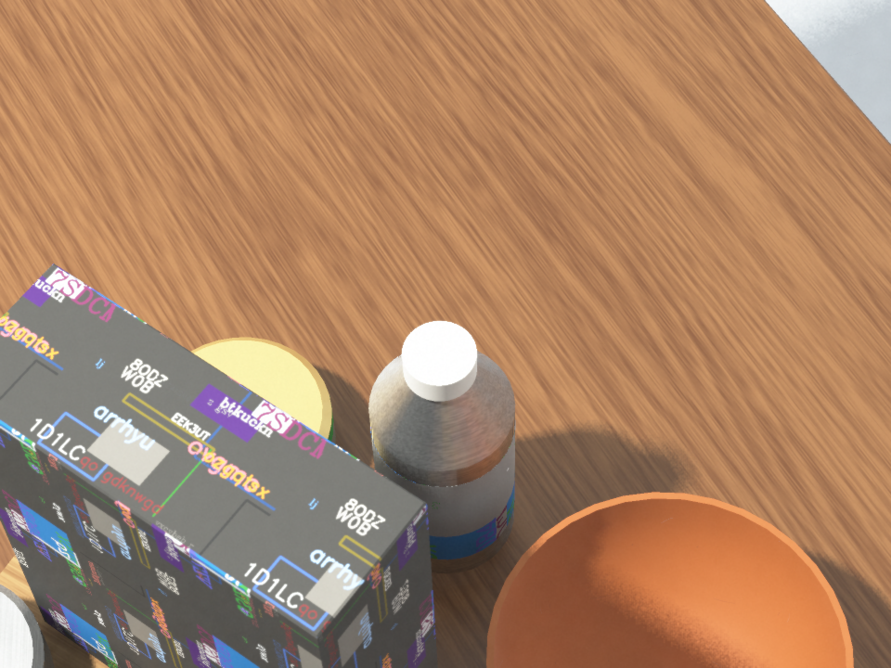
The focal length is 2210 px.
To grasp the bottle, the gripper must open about 0.060 meters.
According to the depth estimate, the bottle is 0.902 meters from the camera.
